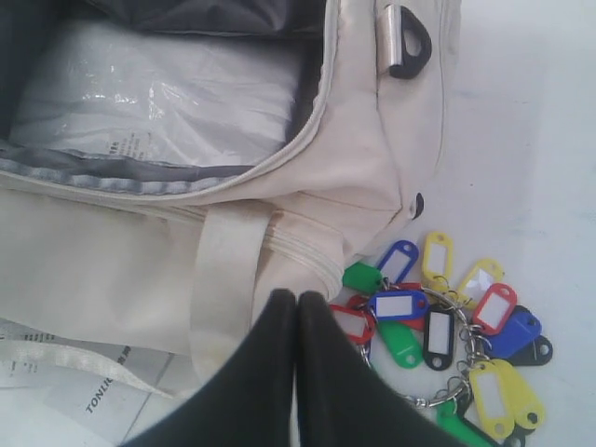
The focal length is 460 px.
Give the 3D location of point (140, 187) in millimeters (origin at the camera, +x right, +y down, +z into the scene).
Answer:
(-89, -9, 262)

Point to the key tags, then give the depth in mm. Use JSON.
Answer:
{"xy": [447, 326], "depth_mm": 346}

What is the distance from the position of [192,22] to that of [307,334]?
361 millimetres

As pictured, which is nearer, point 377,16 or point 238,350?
point 238,350

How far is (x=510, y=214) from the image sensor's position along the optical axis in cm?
39.5

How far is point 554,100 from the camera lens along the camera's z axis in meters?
0.45

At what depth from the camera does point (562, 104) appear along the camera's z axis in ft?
1.47

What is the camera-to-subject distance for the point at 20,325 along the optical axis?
0.34 m

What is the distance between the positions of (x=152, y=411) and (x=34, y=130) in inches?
9.15

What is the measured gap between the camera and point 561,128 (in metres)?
0.43

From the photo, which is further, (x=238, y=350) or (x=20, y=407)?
(x=20, y=407)

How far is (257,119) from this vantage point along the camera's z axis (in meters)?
0.37

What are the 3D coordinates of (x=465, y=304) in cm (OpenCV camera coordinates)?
(12.9, 7.7, 35.5)

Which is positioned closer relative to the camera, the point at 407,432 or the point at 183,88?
the point at 407,432

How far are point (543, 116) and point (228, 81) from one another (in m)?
0.30

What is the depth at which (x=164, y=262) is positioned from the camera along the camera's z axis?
297 millimetres

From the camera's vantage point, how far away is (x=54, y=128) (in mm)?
367

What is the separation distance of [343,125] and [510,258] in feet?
0.69
